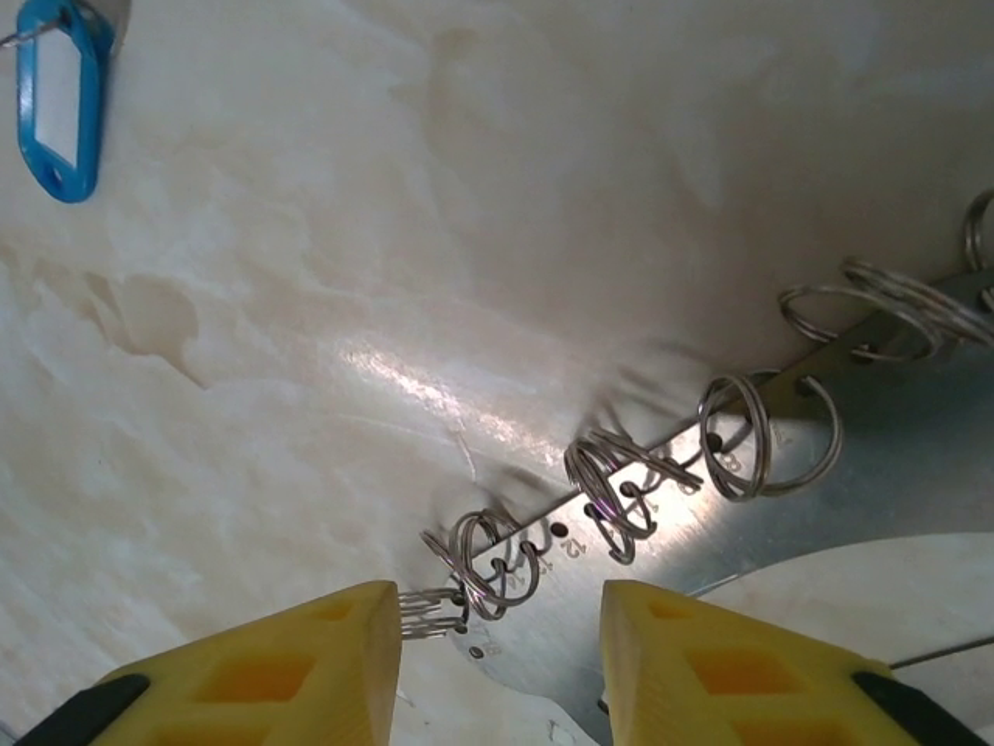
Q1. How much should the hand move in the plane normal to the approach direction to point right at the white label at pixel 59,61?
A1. 9.9 centimetres to the left / 7.8 centimetres up

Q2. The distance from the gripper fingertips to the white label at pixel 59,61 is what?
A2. Around 15.2 centimetres

